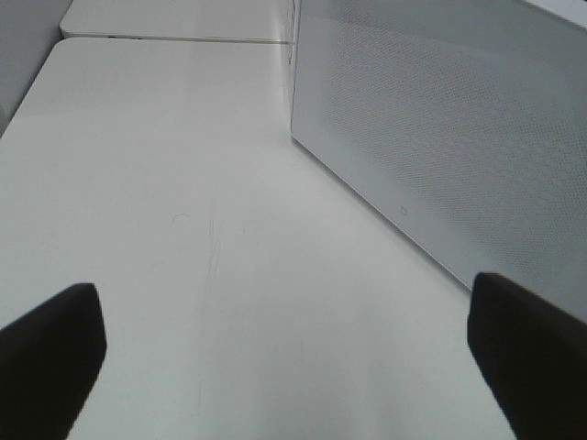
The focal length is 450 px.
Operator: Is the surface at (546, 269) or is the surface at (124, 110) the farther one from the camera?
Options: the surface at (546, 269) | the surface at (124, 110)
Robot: the surface at (124, 110)
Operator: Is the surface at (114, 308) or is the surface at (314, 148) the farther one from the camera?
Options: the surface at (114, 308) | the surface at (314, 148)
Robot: the surface at (314, 148)
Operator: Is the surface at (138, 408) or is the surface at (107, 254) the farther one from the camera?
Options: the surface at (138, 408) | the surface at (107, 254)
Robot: the surface at (107, 254)
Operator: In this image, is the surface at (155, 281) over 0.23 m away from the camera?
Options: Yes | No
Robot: Yes
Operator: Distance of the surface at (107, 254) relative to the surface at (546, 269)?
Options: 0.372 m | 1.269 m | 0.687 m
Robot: 0.372 m
